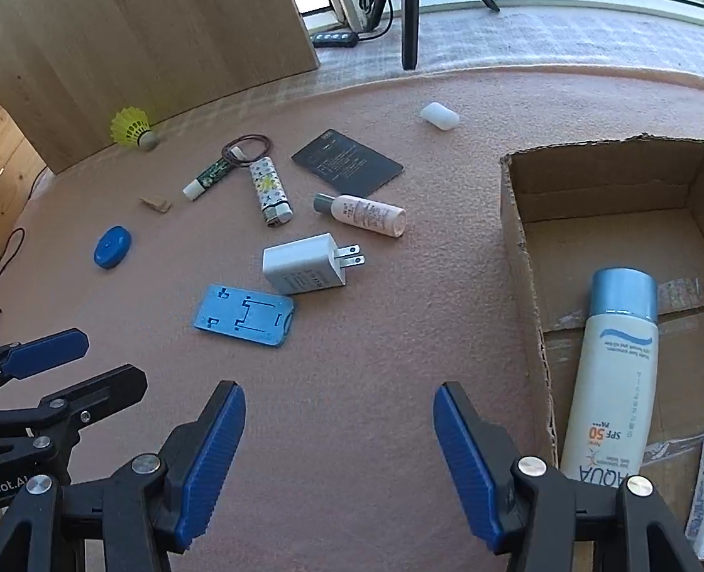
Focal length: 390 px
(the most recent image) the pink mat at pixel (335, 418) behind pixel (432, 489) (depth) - 0.035 meters
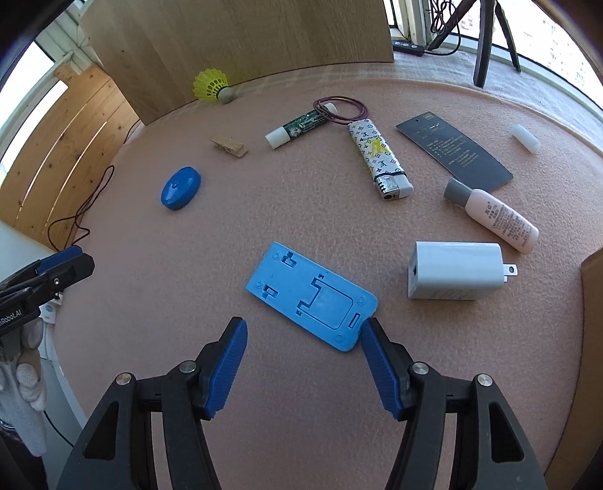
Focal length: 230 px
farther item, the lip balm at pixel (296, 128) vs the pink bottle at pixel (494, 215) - the lip balm
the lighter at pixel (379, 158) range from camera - 0.147 meters
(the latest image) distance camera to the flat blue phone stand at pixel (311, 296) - 0.134 meters
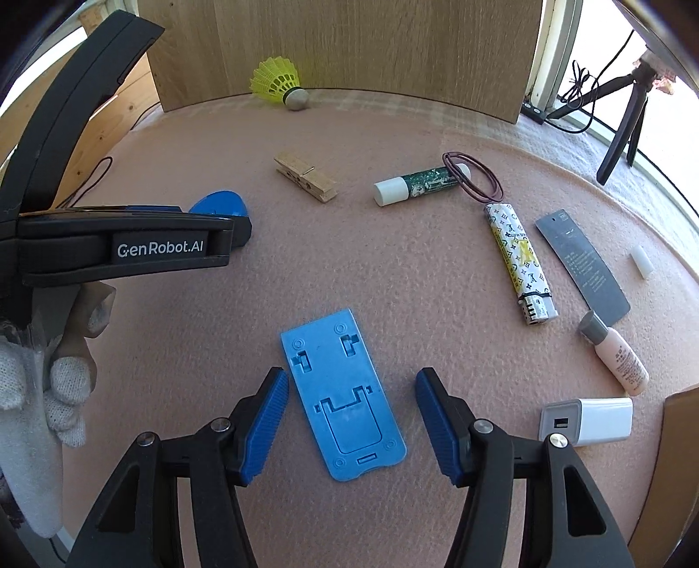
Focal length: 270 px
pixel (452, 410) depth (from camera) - 0.084 meters
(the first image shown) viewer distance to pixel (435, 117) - 0.307 meters
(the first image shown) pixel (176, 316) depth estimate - 0.297 meters
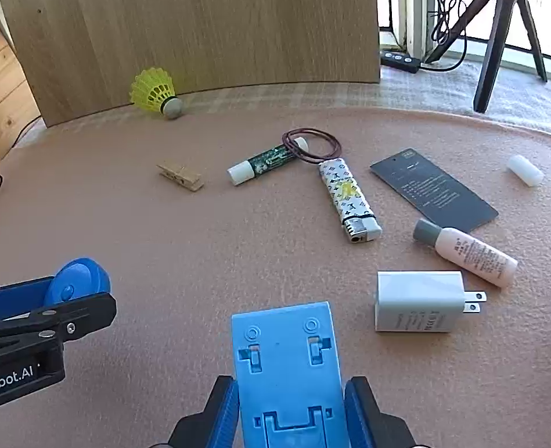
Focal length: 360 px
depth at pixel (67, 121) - 0.529 meters
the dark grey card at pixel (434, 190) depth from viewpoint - 0.258 meters
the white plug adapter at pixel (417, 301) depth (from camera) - 0.167 meters
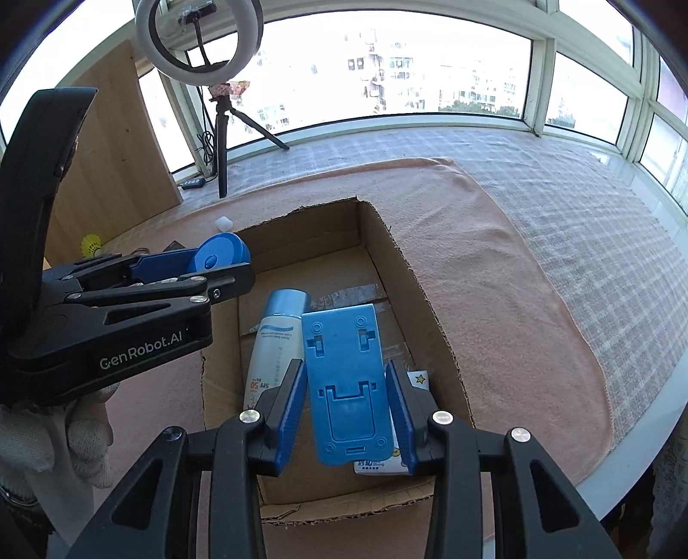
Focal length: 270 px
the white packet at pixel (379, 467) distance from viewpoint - 0.150 meters
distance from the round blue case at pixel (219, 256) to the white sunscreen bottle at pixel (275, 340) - 0.089 meters
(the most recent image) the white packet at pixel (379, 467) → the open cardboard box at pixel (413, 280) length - 0.137 meters
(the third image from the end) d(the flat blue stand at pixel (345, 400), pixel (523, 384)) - 0.093 meters
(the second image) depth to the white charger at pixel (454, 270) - 0.088 meters
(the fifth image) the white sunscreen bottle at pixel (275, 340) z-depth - 0.212 meters
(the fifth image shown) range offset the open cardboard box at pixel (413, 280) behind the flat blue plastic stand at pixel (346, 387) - 0.082 meters
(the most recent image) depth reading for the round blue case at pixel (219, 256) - 0.152 meters
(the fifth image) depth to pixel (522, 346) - 0.215 meters
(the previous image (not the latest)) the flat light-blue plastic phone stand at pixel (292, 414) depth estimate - 0.105 meters
